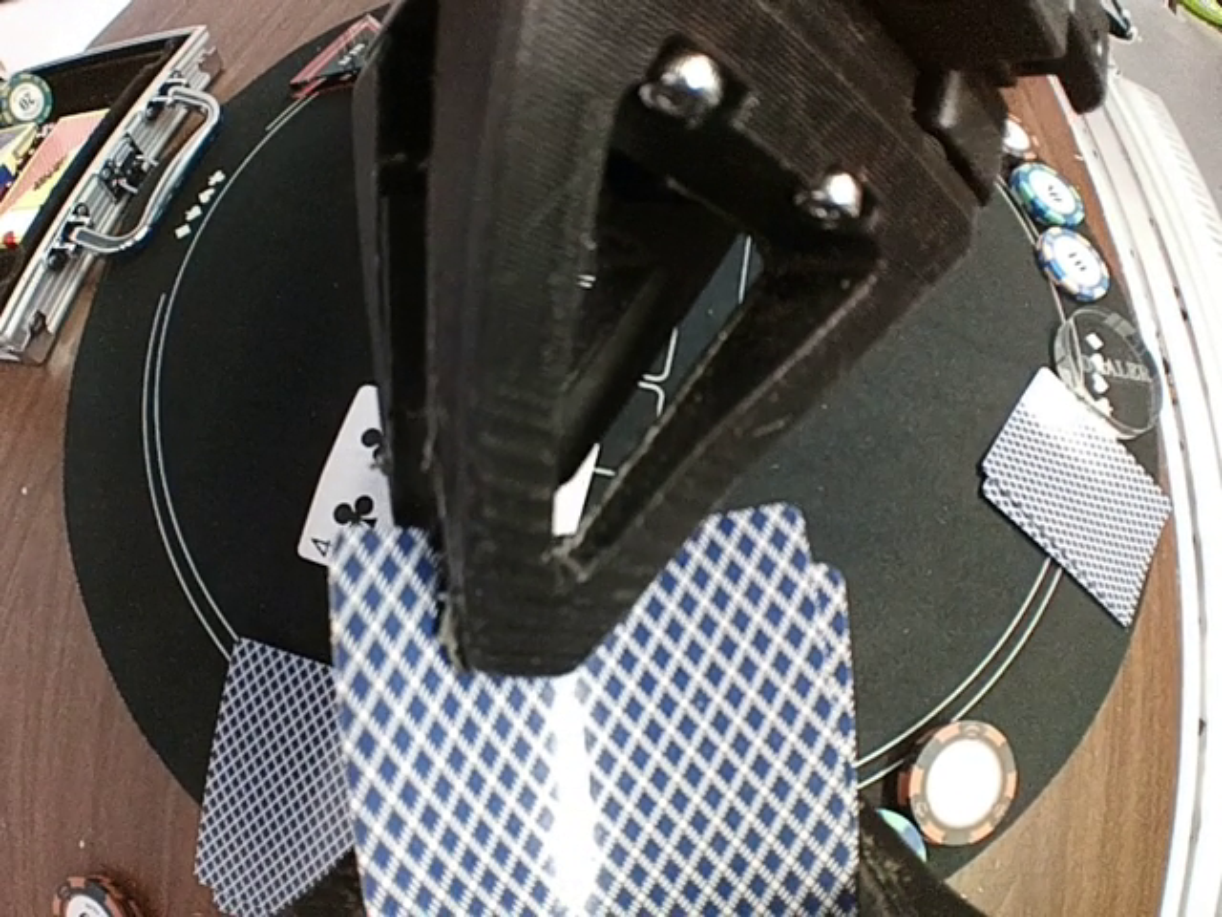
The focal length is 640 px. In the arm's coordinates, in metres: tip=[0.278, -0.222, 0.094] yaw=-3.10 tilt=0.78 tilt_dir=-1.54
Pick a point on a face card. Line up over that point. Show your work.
Face card: pixel (354, 488)
Spot straight below the gripper: (634, 811)
Gap right in the image ≈ -0.089 m
Gap up in the image ≈ 0.081 m
Image right, in the arm's axes = (cos(yaw), sin(yaw)) = (cos(-3.10), sin(-3.10)) = (-0.999, -0.042)
Image up, in the arm's axes = (-sin(yaw), cos(yaw)) = (0.042, -0.999)
Move = gap right · image right + gap up · image up = -0.089 · (-0.999, -0.042) + 0.081 · (0.042, -0.999) = (0.092, -0.077) m
Goal = tip + move = (0.278, -0.222) + (0.092, -0.077) = (0.370, -0.299) m
Length of the move = √(0.092² + (-0.077)²) = 0.120 m
Lined up already (within 0.02 m)? 0.120 ≥ 0.02, so no
